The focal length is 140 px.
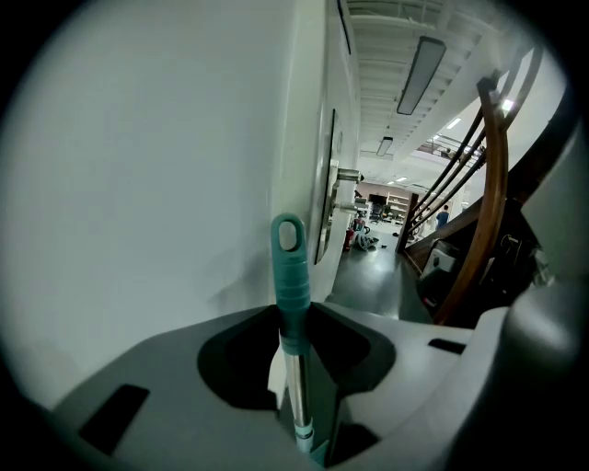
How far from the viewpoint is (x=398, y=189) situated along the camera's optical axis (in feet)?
16.486

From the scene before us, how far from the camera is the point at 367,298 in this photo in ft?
4.556

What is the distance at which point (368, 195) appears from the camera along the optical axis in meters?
5.527

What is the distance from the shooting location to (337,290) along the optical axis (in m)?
1.510

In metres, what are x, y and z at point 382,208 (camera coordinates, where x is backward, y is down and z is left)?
(-5.239, -1.182, -3.648)

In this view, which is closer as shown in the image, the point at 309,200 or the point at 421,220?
the point at 309,200

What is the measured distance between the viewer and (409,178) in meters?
4.381

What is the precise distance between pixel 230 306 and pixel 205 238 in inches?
2.74

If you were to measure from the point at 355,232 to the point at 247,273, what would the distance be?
2961mm

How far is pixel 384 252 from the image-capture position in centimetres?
250.0

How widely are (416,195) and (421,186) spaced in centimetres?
400.8

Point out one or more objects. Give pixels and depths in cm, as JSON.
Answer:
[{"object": "mop", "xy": [291, 267], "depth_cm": 9.4}]

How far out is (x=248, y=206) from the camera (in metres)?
0.089

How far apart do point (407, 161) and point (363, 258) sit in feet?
12.078

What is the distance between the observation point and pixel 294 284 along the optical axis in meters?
0.093

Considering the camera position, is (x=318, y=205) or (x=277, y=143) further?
(x=318, y=205)

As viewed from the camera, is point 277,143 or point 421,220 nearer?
point 277,143

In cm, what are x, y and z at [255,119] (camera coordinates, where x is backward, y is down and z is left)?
(-7.0, -7.3, 2.5)
